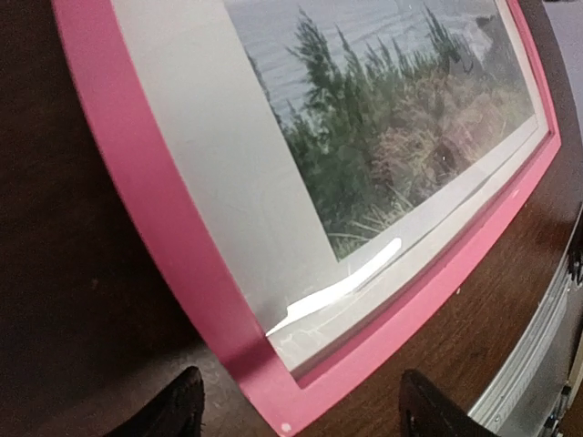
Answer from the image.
Of the spot at (187, 374) and the spot at (143, 357), which has the smaller depth?
A: the spot at (187, 374) B: the spot at (143, 357)
Answer:
A
What's the z-distance of the spot at (161, 127) from the camera?
A: 2.3 cm B: 4.8 cm C: 20.9 cm D: 10.0 cm
Answer:
D
Depth to the spot at (456, 57), please.
A: 18.3 cm B: 1.9 cm C: 8.7 cm D: 4.1 cm
Answer:
A
Let me know the depth of the spot at (226, 89).
A: 111.2 cm B: 23.9 cm C: 51.6 cm D: 11.1 cm
Answer:
D
Does the spot at (375, 201) or the spot at (187, 246) sit farther from the camera?
A: the spot at (187, 246) B: the spot at (375, 201)
Answer:
B
Work out how far the spot at (187, 374) is from the spot at (187, 246).
A: 4.2 cm B: 2.3 cm
Answer:
A
